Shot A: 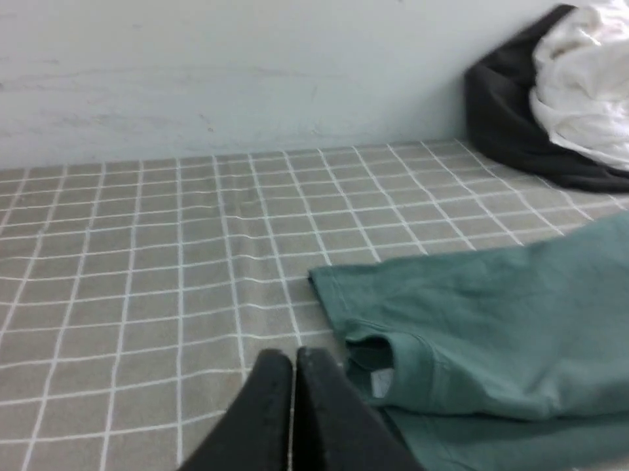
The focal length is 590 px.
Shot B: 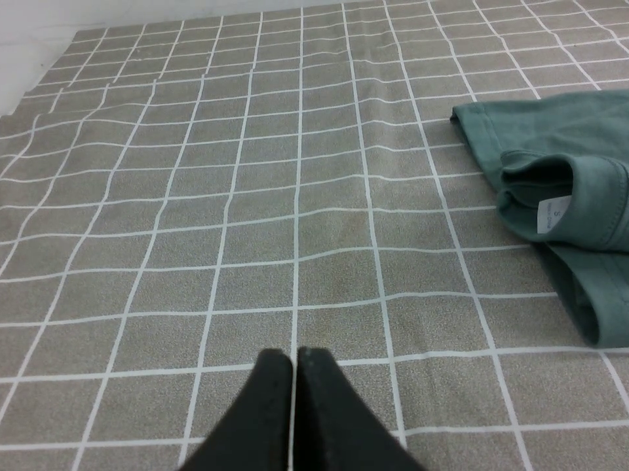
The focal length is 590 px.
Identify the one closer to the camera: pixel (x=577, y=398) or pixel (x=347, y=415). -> pixel (x=347, y=415)
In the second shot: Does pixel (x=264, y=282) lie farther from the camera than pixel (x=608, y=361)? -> Yes
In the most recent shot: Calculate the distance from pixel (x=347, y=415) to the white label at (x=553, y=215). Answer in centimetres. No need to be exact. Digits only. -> 25
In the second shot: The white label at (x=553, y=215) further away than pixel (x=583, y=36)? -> No
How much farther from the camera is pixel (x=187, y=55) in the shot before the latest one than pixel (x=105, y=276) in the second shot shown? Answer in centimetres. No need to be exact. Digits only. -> 38
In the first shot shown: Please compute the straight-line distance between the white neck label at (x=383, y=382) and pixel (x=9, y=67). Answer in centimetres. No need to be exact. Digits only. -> 61
